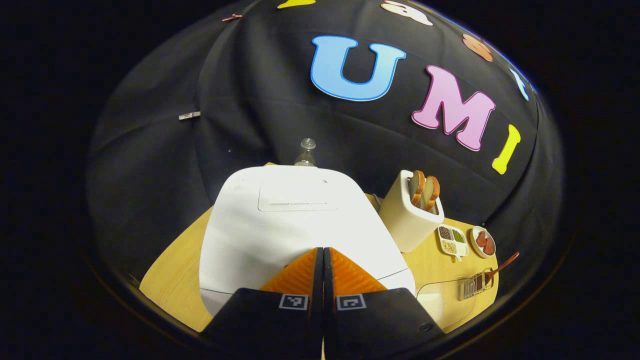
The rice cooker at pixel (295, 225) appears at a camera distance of 186 millimetres.
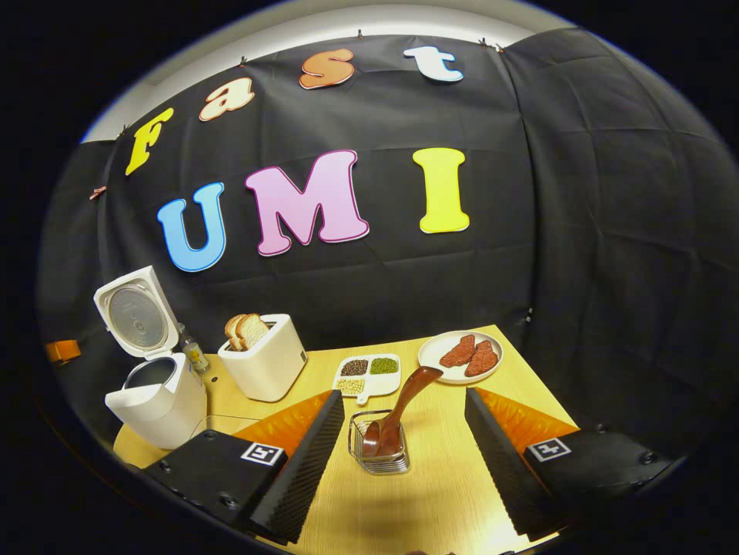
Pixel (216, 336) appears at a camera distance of 776 millimetres.
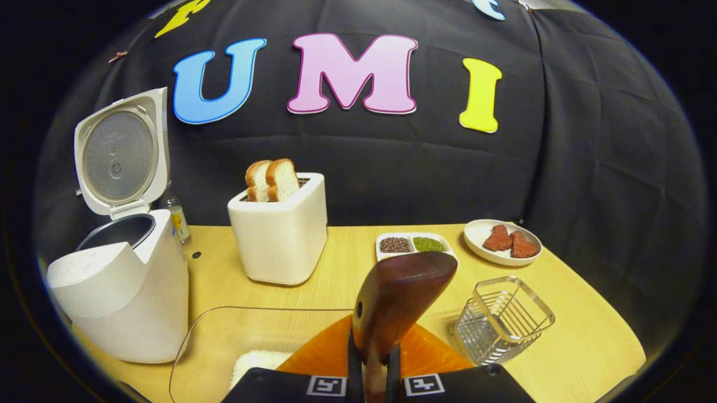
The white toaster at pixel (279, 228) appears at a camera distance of 313 millimetres.
